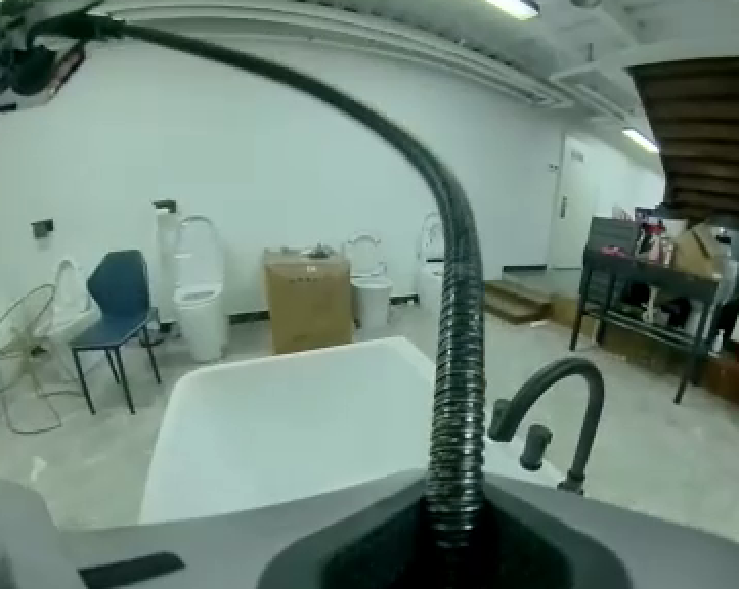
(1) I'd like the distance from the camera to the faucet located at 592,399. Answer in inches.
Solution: 13.9 in
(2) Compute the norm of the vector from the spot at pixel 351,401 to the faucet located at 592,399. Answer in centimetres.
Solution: 80.6 cm
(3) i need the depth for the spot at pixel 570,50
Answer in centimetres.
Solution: 207.8 cm
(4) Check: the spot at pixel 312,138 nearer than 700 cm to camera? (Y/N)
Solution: Y
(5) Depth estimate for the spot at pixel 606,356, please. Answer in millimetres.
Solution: 1986 mm
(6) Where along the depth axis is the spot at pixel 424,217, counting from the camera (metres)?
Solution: 3.202 m
